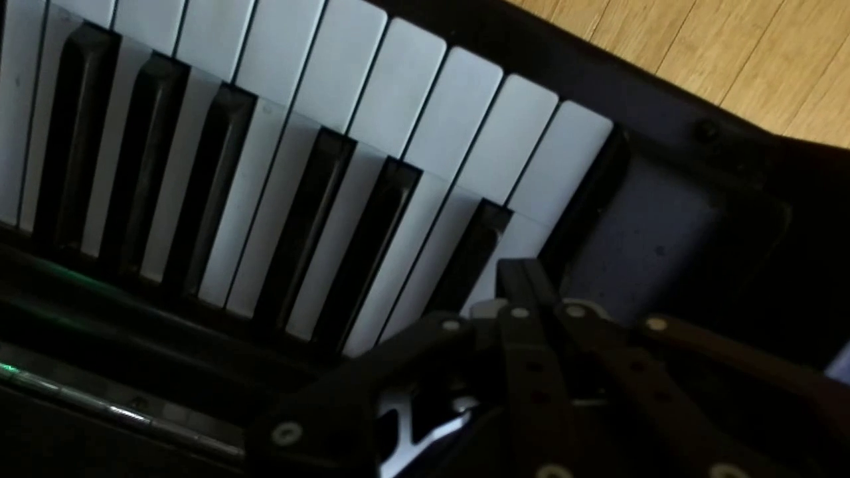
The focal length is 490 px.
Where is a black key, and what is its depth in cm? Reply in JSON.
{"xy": [400, 176], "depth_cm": 20.0}
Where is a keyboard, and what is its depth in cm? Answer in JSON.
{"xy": [290, 160], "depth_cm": 20.0}
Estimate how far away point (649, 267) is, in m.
0.203
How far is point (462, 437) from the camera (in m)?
0.088
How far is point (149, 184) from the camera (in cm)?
20.2
